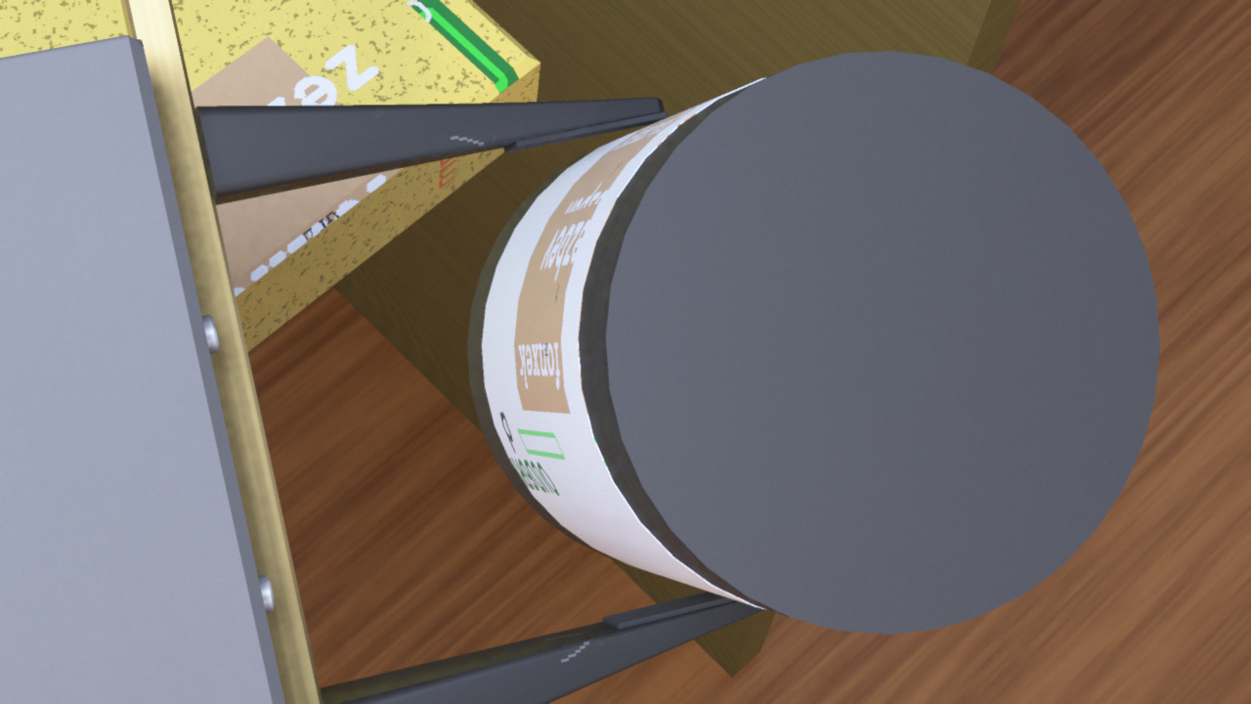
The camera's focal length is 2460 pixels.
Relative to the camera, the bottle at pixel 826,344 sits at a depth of 281 mm.
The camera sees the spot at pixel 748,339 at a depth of 279 mm.
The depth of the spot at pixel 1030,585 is 286 mm.
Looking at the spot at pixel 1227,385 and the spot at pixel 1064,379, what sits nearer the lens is the spot at pixel 1064,379.
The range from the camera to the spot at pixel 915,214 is 283 mm.
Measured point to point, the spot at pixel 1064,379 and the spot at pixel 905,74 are 40 mm apart.
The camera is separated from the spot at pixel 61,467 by 304 mm.
